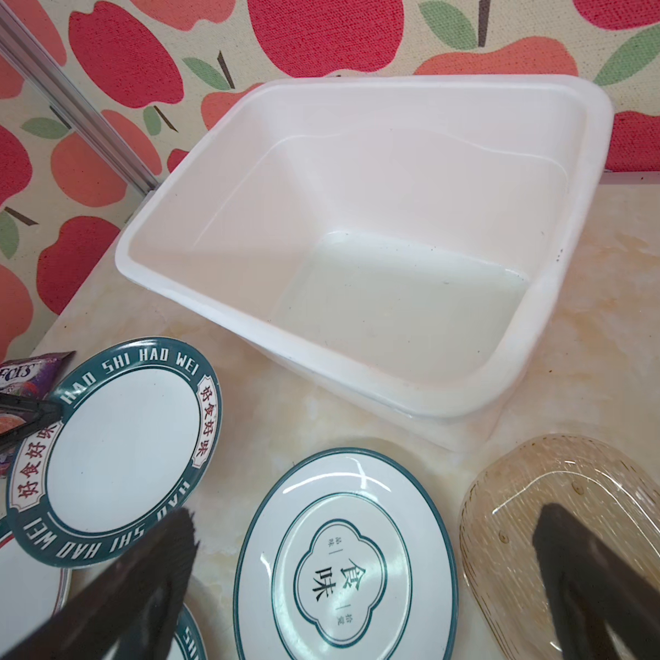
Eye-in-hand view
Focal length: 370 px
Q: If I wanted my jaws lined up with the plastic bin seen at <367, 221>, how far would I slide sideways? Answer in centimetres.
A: 1.0 centimetres right
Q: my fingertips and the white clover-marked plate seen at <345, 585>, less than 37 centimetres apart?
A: yes
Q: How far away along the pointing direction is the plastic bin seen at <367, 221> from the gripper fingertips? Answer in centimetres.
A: about 39.3 centimetres
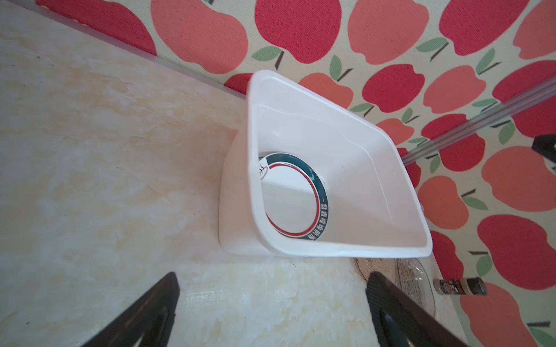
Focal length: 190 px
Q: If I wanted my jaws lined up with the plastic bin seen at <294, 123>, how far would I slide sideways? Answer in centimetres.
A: 4.1 centimetres right
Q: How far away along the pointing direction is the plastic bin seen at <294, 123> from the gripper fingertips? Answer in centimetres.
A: about 29.2 centimetres
